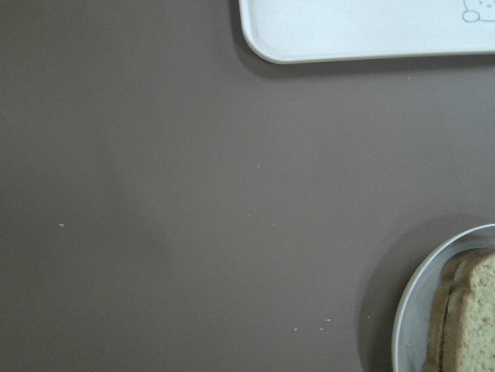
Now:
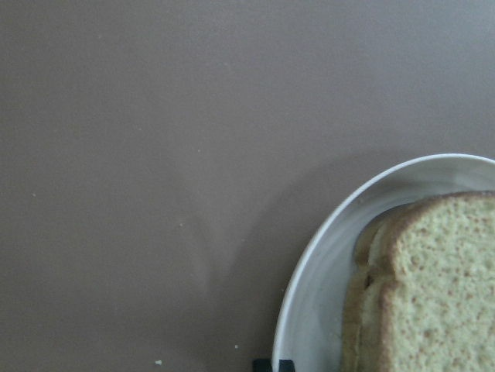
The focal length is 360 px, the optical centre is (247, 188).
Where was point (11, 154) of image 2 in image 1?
[268, 199]
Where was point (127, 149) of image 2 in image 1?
[323, 202]
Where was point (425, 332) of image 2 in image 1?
[483, 318]
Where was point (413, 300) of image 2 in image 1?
[478, 301]
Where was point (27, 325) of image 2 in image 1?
[270, 289]
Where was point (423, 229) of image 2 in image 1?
[487, 265]
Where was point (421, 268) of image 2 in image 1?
[484, 285]
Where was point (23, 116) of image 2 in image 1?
[275, 180]
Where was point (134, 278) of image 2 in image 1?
[321, 271]
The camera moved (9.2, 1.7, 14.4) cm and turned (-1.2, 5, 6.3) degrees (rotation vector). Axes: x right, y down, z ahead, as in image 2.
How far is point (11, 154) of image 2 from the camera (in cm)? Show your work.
In image 1: (268, 199)
Lens distortion: small
With the camera's turn undone = (268, 199) rotated by (1.2, -5, -6.3) degrees = (237, 191)
Shift in x = 237 - 11 = 226 px
Pixels from centre = 237 - 247 = -10 px
Depth = (focal length * move right - pixels from centre * move ahead) / shift = (360 * 9.2 - (-10) * 14.4) / 226 = (3312 - (-144)) / 226 = 3456 / 226 = 15.3 cm
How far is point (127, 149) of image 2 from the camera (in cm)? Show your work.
In image 1: (323, 202)
Lens distortion: small
With the camera's turn undone = (323, 202) rotated by (1.2, -5, -6.3) degrees = (291, 188)
Shift in x = 291 - 127 = 164 px
Pixels from centre = 291 - 247 = 44 px
Depth = (focal length * move right - pixels from centre * move ahead) / shift = (360 * 9.2 - 44 * 14.4) / 164 = (3312 - 633.6) / 164 = 2678.4 / 164 = 16.3 cm
